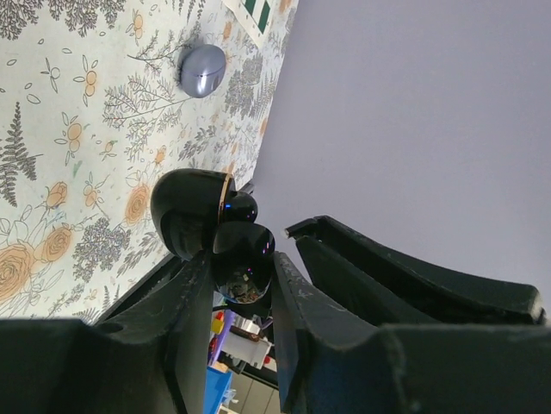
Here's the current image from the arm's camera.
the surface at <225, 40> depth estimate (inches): 17
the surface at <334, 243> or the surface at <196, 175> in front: surface at <196, 175>
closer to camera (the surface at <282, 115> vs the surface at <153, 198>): surface at <153, 198>
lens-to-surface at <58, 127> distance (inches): 9
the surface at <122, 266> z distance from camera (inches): 14
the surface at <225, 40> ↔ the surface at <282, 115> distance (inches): 15
